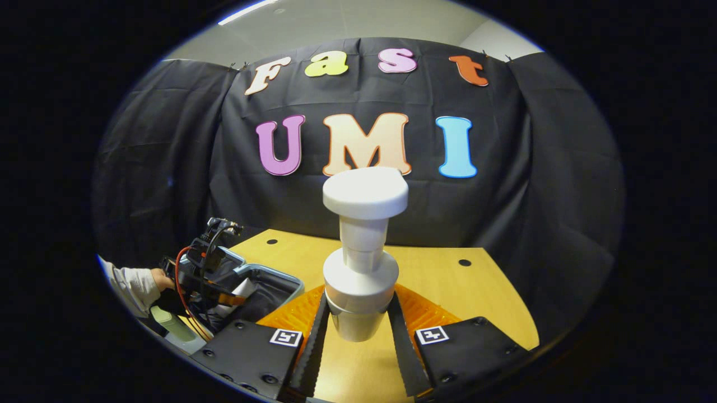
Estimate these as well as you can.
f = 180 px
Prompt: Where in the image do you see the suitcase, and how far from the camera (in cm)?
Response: (279, 278), 44.0 centimetres

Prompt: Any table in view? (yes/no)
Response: Yes

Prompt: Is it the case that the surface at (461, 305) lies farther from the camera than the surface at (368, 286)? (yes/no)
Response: Yes

